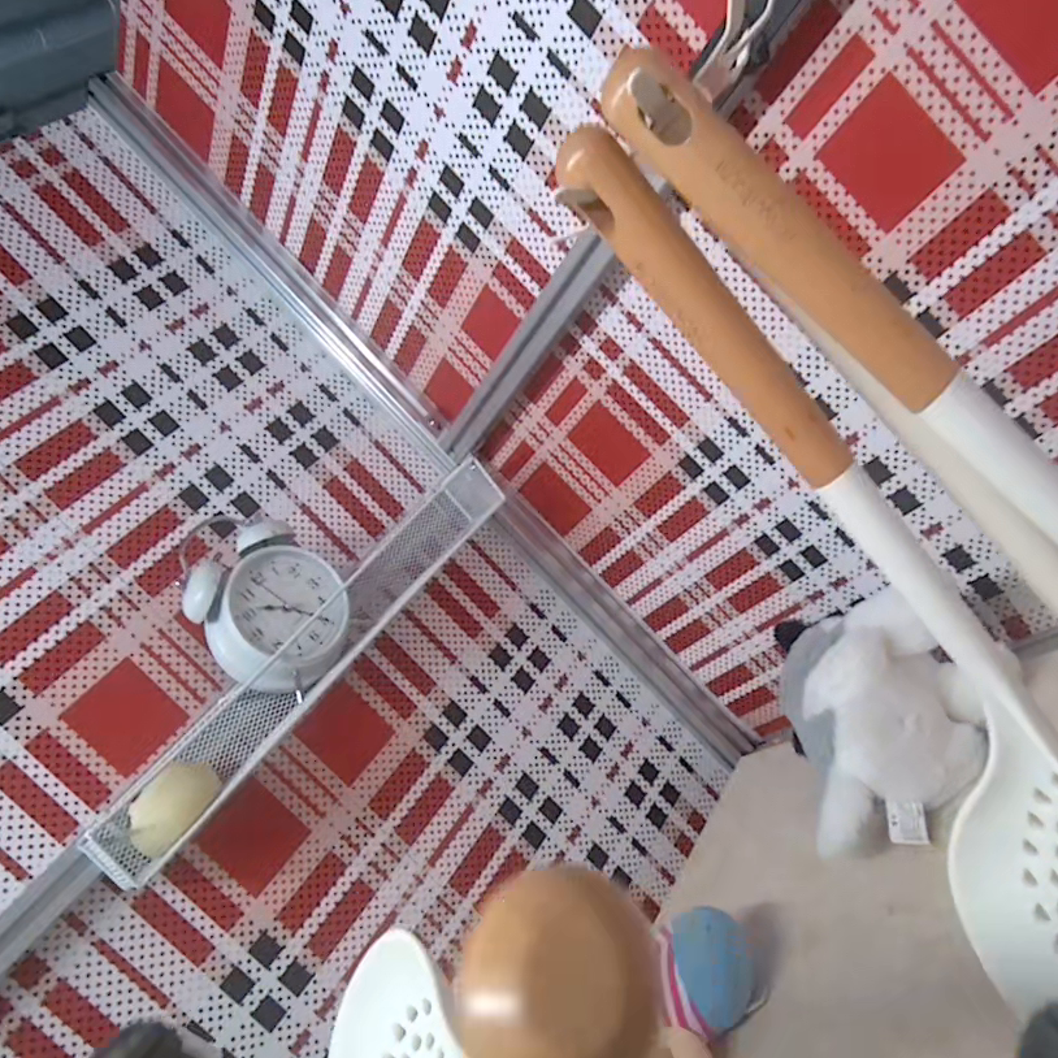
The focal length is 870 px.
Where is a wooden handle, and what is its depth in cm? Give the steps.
Pixel: (627, 213)
Endpoints: (568, 139), (836, 477)
Size in the image = √((836 - 568)² + (477 - 139)²) = 431 px
Real size ≈ 12.2 cm
Depth = focal length · real size / size in the image = 870 · 12.2 / 431 = 24.6 cm
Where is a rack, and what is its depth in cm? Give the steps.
Pixel: (254, 716)
Endpoints: (101, 871), (483, 468)
Size in the image = √((483 - 101)² + (871 - 468)²) = 555 px
Real size ≈ 45.8 cm
Depth = focal length · real size / size in the image = 870 · 45.8 / 555 = 71.8 cm
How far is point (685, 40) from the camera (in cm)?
57.7
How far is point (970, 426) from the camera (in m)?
0.248
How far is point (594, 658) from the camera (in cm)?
98.8
